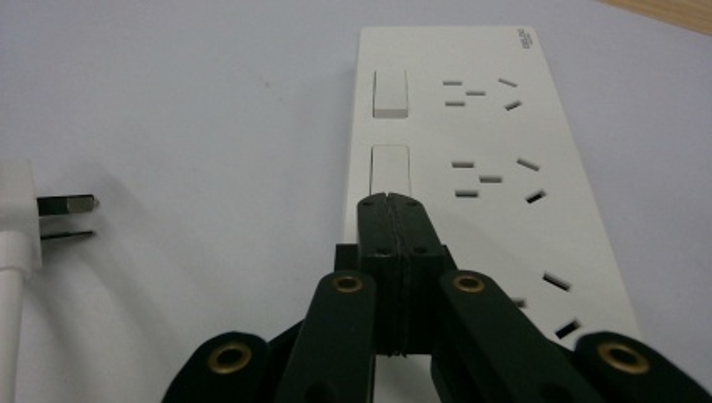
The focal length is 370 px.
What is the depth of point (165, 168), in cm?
16.9
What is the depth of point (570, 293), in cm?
10.5
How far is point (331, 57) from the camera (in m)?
0.21
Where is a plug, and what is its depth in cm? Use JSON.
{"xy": [22, 209], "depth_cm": 12.2}
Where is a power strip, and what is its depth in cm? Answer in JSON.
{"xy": [464, 145], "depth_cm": 13.6}
